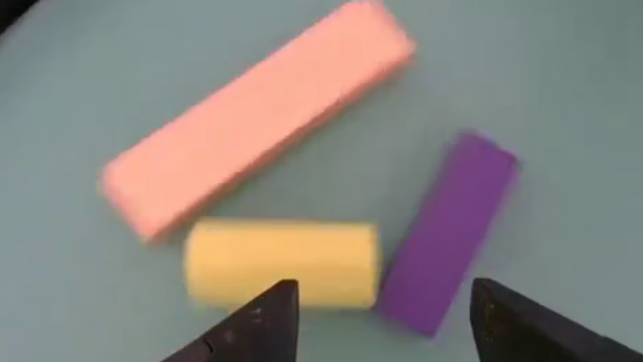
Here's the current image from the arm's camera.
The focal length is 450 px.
Q1. Looking from the bottom of the picture upward, is the yellow-green block at (282, 262) seen later than the salmon-pink bar at (259, 114)?
A: yes
B: no
A1. B: no

Q2. When pixel columns are numbered from the right, which object has the smaller column index, the purple bar at (449, 230) or the salmon-pink bar at (259, 114)?
A: the salmon-pink bar
B: the purple bar
A2. B: the purple bar

Q3. If a cover slid in from the right edge of the image, would the purple bar at (449, 230) be hidden after or before the yellow-green block at (282, 262)?
A: after
B: before
A3. B: before

